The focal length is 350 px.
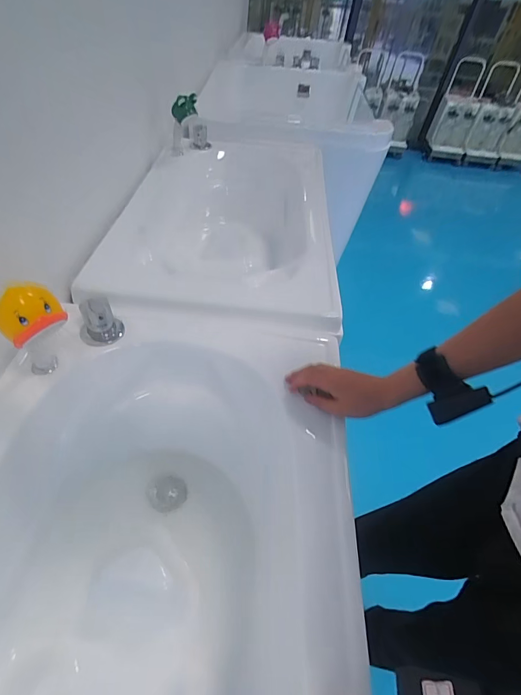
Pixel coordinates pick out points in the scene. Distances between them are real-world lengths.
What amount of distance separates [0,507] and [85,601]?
20.3 cm

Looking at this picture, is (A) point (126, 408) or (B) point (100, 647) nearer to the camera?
(B) point (100, 647)

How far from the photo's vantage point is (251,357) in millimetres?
670

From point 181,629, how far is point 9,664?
0.240m

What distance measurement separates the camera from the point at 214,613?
53.1 centimetres

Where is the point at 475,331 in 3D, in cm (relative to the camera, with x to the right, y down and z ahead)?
(25.5, -1.2, 46.6)

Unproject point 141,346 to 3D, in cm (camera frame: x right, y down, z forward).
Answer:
(-21.8, 0.5, 61.6)

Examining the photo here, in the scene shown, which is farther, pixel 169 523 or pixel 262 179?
pixel 262 179

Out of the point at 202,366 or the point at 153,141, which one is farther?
the point at 153,141

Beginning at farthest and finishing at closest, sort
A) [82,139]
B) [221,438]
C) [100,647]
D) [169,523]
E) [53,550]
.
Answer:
[82,139], [221,438], [169,523], [53,550], [100,647]

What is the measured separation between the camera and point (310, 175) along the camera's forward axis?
1.540 metres

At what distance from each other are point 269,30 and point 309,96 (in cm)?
42.1

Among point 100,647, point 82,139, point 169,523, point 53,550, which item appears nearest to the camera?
point 100,647

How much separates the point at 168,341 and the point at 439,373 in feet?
1.392

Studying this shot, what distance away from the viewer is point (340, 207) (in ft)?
5.586

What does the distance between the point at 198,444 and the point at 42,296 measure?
1.251ft

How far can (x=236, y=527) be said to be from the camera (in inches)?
24.95

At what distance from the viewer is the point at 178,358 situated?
64.2 cm

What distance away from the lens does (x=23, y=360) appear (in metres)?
0.537

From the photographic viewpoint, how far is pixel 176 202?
1.208 meters

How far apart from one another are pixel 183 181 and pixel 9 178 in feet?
2.250

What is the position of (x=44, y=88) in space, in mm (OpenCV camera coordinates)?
(-690, -792, 1163)

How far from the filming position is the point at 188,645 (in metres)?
0.488
